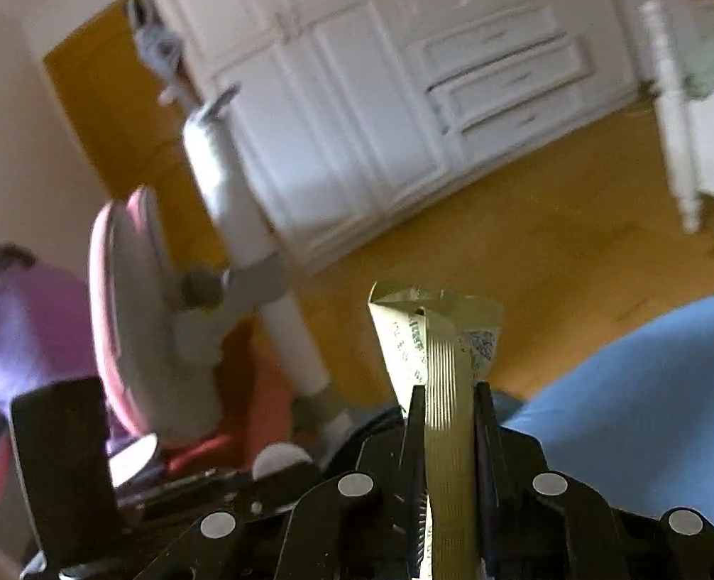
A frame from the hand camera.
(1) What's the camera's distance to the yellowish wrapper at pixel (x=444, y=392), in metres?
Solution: 0.104
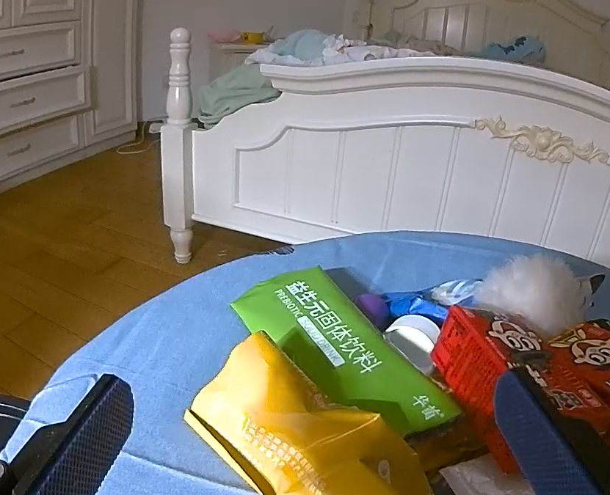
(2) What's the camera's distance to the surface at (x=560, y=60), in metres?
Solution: 2.412
